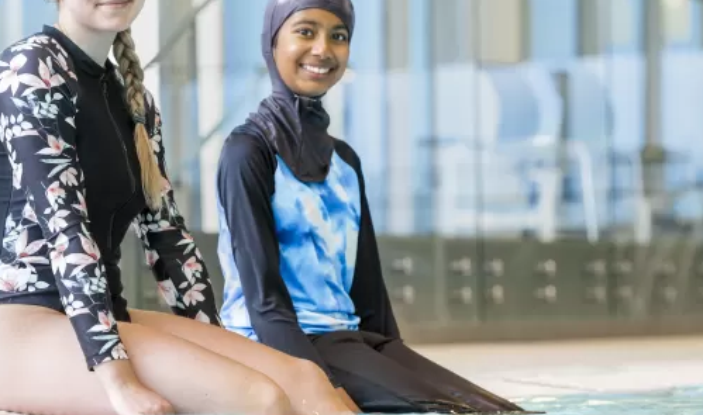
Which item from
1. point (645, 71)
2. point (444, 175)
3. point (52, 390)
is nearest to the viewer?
point (52, 390)

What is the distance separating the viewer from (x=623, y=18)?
10966 millimetres

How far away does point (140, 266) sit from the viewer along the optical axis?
7.21 metres

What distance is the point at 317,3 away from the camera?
413cm

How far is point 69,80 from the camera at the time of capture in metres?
3.42

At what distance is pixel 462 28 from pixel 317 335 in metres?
5.85

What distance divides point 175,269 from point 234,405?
542 mm

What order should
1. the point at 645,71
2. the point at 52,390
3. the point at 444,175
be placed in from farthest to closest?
the point at 645,71
the point at 444,175
the point at 52,390

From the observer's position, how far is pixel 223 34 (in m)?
7.60

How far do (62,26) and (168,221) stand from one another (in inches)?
21.5

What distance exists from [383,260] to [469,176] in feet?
3.35

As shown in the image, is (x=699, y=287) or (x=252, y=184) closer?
(x=252, y=184)

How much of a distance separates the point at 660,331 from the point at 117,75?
307 inches

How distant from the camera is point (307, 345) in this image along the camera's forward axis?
12.4ft

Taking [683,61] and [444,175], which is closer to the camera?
[444,175]

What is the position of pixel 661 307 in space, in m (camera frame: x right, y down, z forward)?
(2.24, 0.72, 10.94)

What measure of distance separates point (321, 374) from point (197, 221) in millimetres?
3912

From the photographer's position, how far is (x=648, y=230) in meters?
10.9

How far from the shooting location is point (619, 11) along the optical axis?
10.9 meters

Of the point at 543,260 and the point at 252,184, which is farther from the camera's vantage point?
the point at 543,260

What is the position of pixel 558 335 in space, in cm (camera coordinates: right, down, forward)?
(136, 84, 993)

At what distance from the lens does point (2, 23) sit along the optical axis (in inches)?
271

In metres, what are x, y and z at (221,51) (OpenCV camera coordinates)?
(-0.65, -0.78, 7.57)
